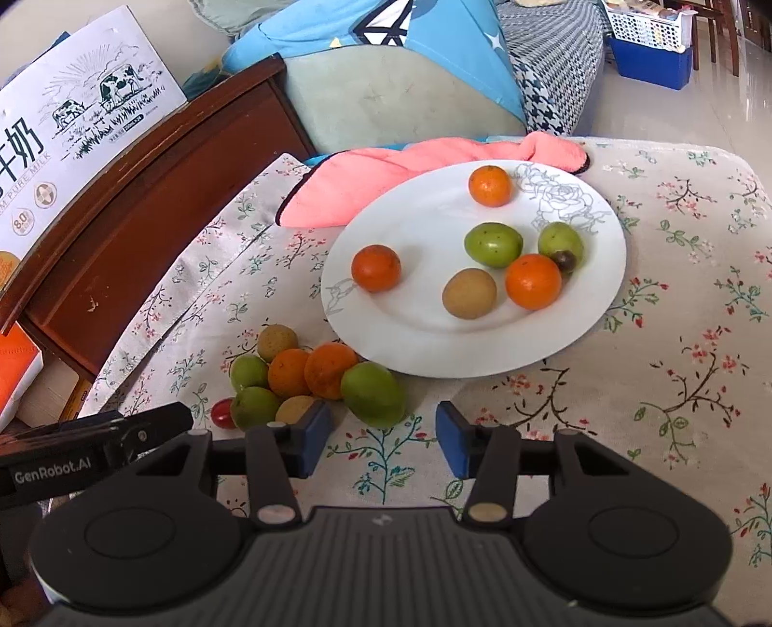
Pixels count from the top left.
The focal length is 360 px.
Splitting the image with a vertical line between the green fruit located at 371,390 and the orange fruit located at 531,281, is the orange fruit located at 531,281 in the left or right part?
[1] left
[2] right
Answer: [2] right
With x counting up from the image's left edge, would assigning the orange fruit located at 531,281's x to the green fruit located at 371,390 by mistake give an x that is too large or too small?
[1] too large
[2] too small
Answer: [1] too large
